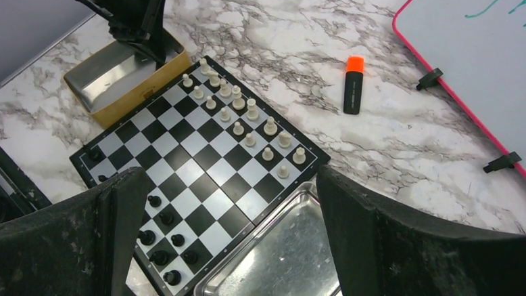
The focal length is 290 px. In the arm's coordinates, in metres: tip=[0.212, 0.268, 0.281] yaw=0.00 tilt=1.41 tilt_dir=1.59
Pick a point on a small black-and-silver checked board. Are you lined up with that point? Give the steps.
Small black-and-silver checked board: pixel (220, 189)
Going straight down, the gripper lands at: (257, 254)
Offset right in the picture ≈ -0.047 m
Offset up in the picture ≈ 0.083 m
Picture right, in the arm's axes = (cos(yaw), sin(yaw)) = (cos(0.00), sin(0.00)) = (1.000, 0.000)
Picture up, in the arm's axes = (-sin(yaw), cos(yaw)) = (0.000, 1.000)
Move = offset right · picture right + offset up · picture up = -0.047 · (1.000, 0.000) + 0.083 · (0.000, 1.000) = (-0.047, 0.083) m
Goal = tip + move = (0.212, 0.268) + (-0.047, 0.083) = (0.165, 0.351) m
Length of the move = √((-0.047)² + 0.083²) = 0.095 m
Lined up (within 0.02 m)? 0.095 ≥ 0.02, so no
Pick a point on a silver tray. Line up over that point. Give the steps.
Silver tray: pixel (278, 263)
Going straight down, the gripper lands at: (257, 254)
Offset right in the picture ≈ 0.025 m
Offset up in the picture ≈ -0.011 m
Picture right, in the arm's axes = (cos(yaw), sin(yaw)) = (cos(0.00), sin(0.00)) = (1.000, 0.000)
Picture up, in the arm's axes = (-sin(yaw), cos(yaw)) = (0.000, 1.000)
Move = offset right · picture right + offset up · picture up = 0.025 · (1.000, 0.000) + (-0.011) · (0.000, 1.000) = (0.025, -0.011) m
Goal = tip + move = (0.212, 0.268) + (0.025, -0.011) = (0.237, 0.257) m
Length of the move = √(0.025² + (-0.011)²) = 0.027 m
Lined up to begin with (within 0.02 m)? 0.027 ≥ 0.02, so no
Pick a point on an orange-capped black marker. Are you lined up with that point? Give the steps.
Orange-capped black marker: pixel (355, 62)
Going straight down, the gripper lands at: (257, 254)
Offset right in the picture ≈ 0.172 m
Offset up in the picture ≈ 0.288 m
Picture right, in the arm's axes = (cos(yaw), sin(yaw)) = (cos(0.00), sin(0.00)) = (1.000, 0.000)
Picture up, in the arm's axes = (-sin(yaw), cos(yaw)) = (0.000, 1.000)
Move = offset right · picture right + offset up · picture up = 0.172 · (1.000, 0.000) + 0.288 · (0.000, 1.000) = (0.172, 0.288) m
Goal = tip + move = (0.212, 0.268) + (0.172, 0.288) = (0.384, 0.556) m
Length of the move = √(0.172² + 0.288²) = 0.335 m
Lined up (within 0.02 m)? 0.335 ≥ 0.02, so no
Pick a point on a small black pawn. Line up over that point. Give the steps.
Small black pawn: pixel (154, 199)
Going straight down, the gripper lands at: (257, 254)
Offset right in the picture ≈ -0.137 m
Offset up in the picture ≈ 0.069 m
Picture right, in the arm's axes = (cos(yaw), sin(yaw)) = (cos(0.00), sin(0.00)) = (1.000, 0.000)
Picture up, in the arm's axes = (-sin(yaw), cos(yaw)) = (0.000, 1.000)
Move = offset right · picture right + offset up · picture up = -0.137 · (1.000, 0.000) + 0.069 · (0.000, 1.000) = (-0.137, 0.069) m
Goal = tip + move = (0.212, 0.268) + (-0.137, 0.069) = (0.075, 0.337) m
Length of the move = √((-0.137)² + 0.069²) = 0.153 m
Lined up to begin with (within 0.02 m)? 0.153 ≥ 0.02, so no
